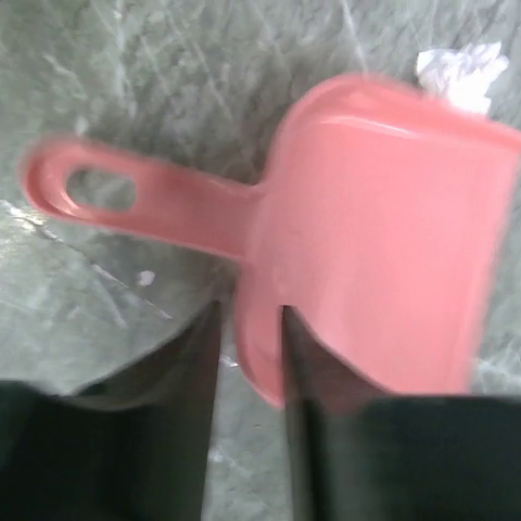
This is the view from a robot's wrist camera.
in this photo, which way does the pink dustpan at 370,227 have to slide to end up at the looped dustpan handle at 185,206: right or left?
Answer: left
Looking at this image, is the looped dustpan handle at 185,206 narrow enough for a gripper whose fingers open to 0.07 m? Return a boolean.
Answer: true
